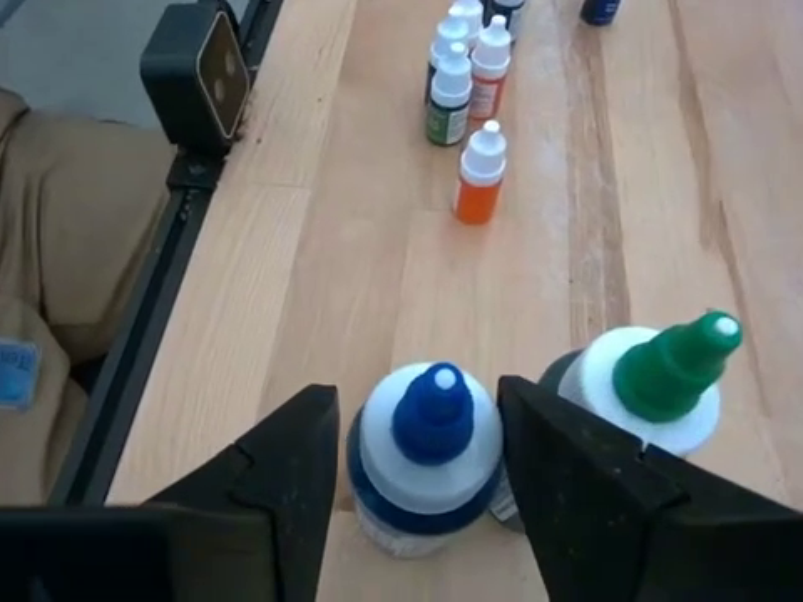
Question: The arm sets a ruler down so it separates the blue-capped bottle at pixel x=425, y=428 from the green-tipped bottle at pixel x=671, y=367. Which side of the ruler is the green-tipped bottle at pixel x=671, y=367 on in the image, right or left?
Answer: right

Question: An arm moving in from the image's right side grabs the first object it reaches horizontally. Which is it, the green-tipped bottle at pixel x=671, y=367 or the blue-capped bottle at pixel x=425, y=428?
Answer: the green-tipped bottle

